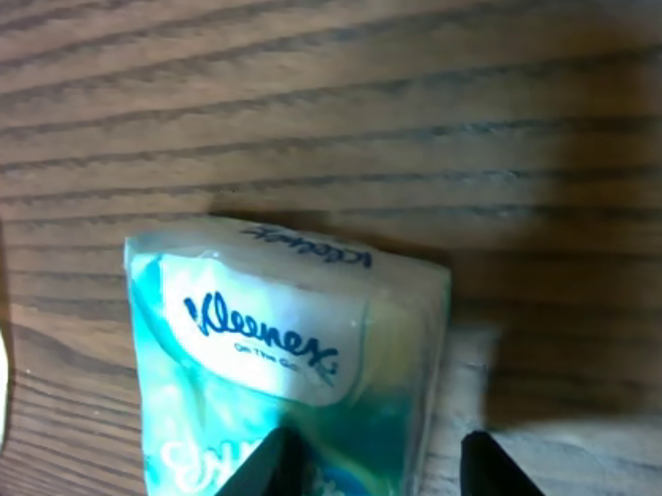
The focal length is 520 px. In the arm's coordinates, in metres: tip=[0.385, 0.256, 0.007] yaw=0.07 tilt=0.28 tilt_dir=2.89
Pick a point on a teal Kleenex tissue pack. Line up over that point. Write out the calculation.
Teal Kleenex tissue pack: at (282, 387)
Going straight down, the gripper lands at: (395, 455)
Offset right in the picture: about -0.016 m
Offset up in the picture: about 0.018 m
Picture right, in the arm's axes = (cos(yaw), sin(yaw)) = (cos(0.07), sin(0.07)) = (0.998, 0.070)
Picture up, in the arm's axes = (-sin(yaw), cos(yaw)) = (-0.070, 0.998)
Move = offset right * picture right + offset up * picture up = -0.016 * (0.998, 0.070) + 0.018 * (-0.070, 0.998) = (-0.017, 0.017) m
Target = tip + move = (0.385, 0.256) + (-0.017, 0.017) = (0.368, 0.273) m
Distance to move = sqrt((-0.017)^2 + 0.017^2) = 0.024 m
Lined up to begin with (within 0.02 m)? 0.024 >= 0.02, so no
